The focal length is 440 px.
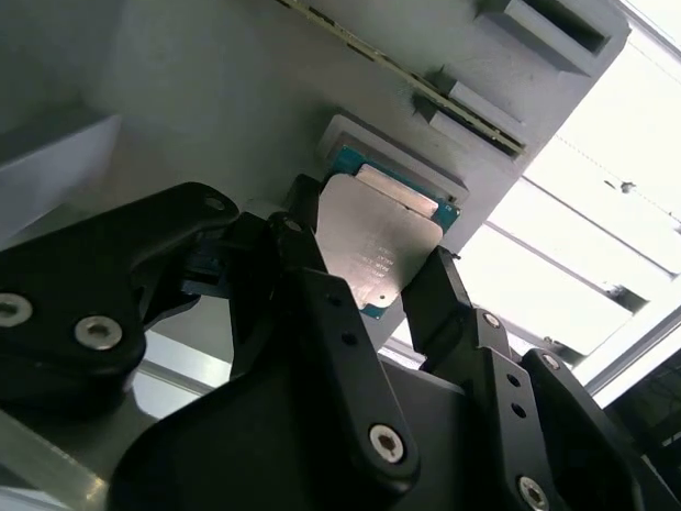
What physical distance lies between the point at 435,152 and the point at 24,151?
13.0 cm

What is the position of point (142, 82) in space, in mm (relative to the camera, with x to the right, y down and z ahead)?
(-70, -61, 153)

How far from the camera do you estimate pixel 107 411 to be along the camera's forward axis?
0.061 meters

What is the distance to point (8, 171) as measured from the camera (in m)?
0.110

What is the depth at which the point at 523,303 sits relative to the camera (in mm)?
206

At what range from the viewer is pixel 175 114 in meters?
0.158

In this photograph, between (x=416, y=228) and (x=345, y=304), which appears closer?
(x=345, y=304)

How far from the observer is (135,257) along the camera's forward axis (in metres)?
0.079

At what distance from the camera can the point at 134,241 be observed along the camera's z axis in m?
0.083

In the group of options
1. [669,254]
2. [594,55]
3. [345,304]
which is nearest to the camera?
[345,304]

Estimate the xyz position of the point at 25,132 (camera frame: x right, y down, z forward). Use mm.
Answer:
(-92, -36, 126)

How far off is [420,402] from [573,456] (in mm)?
40

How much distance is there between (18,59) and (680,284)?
0.287 m

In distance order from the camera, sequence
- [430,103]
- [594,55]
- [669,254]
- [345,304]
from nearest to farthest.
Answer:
[345,304] → [594,55] → [430,103] → [669,254]

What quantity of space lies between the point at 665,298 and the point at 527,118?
12.0 cm

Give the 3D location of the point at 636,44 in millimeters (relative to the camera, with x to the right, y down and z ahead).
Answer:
(105, -75, 152)

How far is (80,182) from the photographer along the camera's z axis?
0.513 feet

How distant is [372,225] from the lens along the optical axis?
0.139m

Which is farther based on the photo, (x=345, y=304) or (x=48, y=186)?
(x=48, y=186)

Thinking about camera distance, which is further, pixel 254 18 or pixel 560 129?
pixel 560 129

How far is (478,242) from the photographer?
189 mm

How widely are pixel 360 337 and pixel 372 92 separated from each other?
0.339 feet

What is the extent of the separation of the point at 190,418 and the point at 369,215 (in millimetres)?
88
